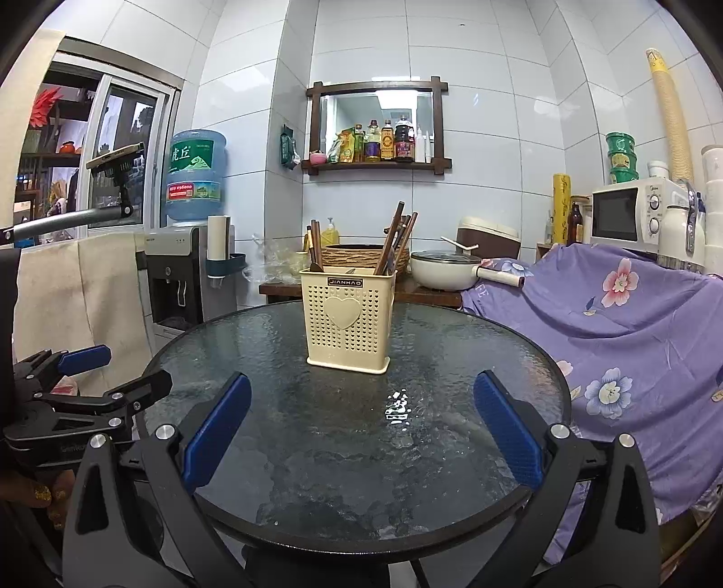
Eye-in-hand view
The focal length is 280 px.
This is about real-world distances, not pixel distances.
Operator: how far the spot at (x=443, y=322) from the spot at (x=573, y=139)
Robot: The spot at (x=573, y=139) lies at a distance from the spot at (x=443, y=322) of about 129.0 centimeters.
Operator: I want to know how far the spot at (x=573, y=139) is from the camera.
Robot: The camera's distance to the spot at (x=573, y=139) comes out to 97.2 centimeters.
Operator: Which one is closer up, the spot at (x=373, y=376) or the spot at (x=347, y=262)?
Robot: Checking the spot at (x=373, y=376) against the spot at (x=347, y=262), the one with less depth is the spot at (x=373, y=376).
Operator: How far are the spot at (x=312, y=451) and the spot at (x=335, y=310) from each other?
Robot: The spot at (x=312, y=451) and the spot at (x=335, y=310) sit about 21.0 centimeters from each other.
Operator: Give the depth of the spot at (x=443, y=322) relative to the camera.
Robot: From the look of it, the spot at (x=443, y=322) is 67.4 centimeters from the camera.
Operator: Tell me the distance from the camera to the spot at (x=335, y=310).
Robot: The spot at (x=335, y=310) appears at a camera distance of 41.2 centimeters.
